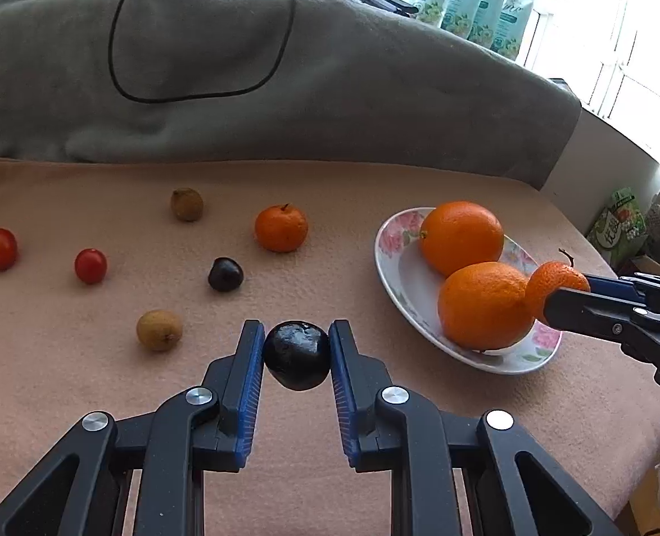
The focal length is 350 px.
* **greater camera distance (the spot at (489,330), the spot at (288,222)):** spot at (288,222)
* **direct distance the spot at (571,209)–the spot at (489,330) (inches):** 25.2
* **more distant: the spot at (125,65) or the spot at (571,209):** spot at (571,209)
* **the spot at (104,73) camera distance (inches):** 8.9
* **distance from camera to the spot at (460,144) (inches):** 16.2
